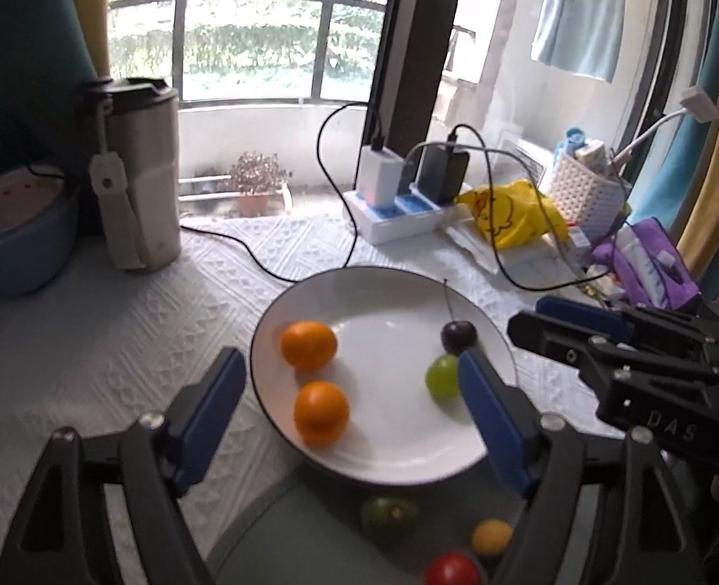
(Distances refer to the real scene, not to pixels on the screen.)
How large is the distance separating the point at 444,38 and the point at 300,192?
1.439 m

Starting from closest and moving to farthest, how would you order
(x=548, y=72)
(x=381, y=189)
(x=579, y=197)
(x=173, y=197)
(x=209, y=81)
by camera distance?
(x=173, y=197) → (x=381, y=189) → (x=579, y=197) → (x=209, y=81) → (x=548, y=72)

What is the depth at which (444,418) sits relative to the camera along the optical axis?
0.688 ft

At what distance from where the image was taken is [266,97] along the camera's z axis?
1538mm

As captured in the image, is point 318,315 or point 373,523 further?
point 318,315

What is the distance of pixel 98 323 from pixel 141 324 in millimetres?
41

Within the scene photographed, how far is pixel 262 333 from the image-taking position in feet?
0.694

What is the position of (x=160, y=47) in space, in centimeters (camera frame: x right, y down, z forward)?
(-96.9, -117.1, 110.0)

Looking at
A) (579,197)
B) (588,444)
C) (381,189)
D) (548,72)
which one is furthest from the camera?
(548,72)

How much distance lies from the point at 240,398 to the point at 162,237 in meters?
0.211

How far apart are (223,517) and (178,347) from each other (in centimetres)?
12.6

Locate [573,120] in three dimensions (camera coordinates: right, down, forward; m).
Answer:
(1.182, -0.906, 1.391)

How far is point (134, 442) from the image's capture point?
0.062 m

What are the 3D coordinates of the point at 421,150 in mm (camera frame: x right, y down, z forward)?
(75, -167, 372)

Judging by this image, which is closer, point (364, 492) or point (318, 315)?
point (364, 492)

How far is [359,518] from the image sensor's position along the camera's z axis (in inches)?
6.31

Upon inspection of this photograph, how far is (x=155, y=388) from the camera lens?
192 mm

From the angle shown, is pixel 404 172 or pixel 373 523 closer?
pixel 373 523

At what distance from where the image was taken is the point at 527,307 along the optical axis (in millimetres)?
315

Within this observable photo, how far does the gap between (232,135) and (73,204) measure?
151.5cm

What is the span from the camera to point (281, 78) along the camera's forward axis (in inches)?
58.84

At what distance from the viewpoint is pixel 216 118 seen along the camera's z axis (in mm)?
1396

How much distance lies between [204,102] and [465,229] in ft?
5.435
